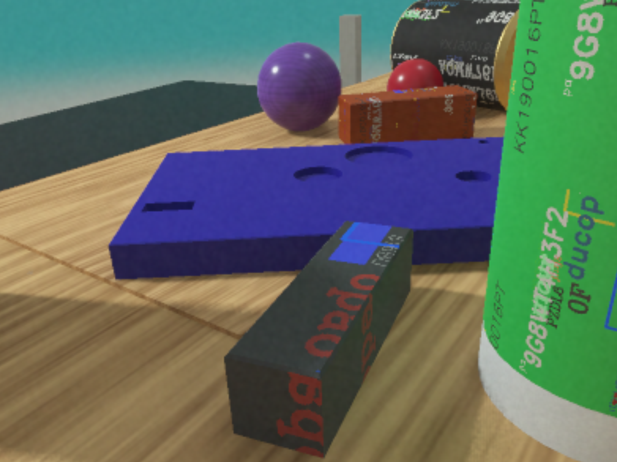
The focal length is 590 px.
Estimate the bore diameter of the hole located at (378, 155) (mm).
34 millimeters

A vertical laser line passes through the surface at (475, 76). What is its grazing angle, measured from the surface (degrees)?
14 deg

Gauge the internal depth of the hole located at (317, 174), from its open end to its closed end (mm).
4 millimeters

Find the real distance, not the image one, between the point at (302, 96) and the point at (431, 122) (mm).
82 millimeters

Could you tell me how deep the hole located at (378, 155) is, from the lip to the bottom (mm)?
3 millimeters

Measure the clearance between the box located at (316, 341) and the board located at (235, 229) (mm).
7 millimeters

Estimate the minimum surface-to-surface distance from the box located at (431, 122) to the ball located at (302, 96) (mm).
9 millimeters

